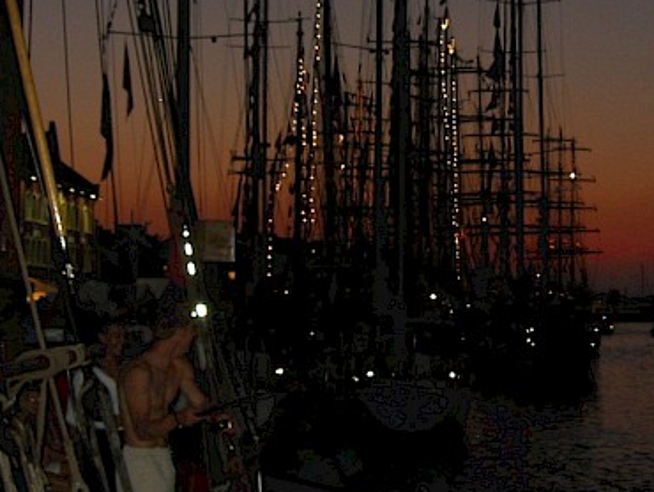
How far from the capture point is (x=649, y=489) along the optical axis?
3268 centimetres

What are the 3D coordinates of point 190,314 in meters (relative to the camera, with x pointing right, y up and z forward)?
(-1.20, -0.60, 12.78)

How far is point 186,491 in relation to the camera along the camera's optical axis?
12.4 meters

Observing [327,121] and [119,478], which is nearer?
[119,478]

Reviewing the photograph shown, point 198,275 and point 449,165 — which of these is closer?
point 198,275

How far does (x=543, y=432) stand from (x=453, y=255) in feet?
98.7

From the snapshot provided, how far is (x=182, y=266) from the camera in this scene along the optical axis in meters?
14.7

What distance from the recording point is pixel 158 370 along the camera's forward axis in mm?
10950

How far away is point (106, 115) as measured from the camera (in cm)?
1672

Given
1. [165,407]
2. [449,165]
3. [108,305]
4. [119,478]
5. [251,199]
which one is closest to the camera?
[119,478]

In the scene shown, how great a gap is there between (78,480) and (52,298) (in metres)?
13.9

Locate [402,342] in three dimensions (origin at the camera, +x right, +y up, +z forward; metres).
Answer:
(2.02, -2.59, 38.37)

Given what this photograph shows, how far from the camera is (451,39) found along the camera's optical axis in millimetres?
74382

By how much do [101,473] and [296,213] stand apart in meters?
46.1

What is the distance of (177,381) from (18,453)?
3.51m

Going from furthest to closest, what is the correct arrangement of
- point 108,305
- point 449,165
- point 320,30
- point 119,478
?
point 449,165
point 320,30
point 108,305
point 119,478

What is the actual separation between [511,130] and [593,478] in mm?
37937

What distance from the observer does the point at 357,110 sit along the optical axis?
61784 mm

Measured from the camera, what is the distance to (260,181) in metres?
47.2

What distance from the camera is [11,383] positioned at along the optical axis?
754 centimetres

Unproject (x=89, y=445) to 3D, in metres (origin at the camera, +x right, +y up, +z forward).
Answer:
(-1.35, -1.14, 8.34)

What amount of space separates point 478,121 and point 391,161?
34.5 m

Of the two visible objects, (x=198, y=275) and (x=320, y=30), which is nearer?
(x=198, y=275)
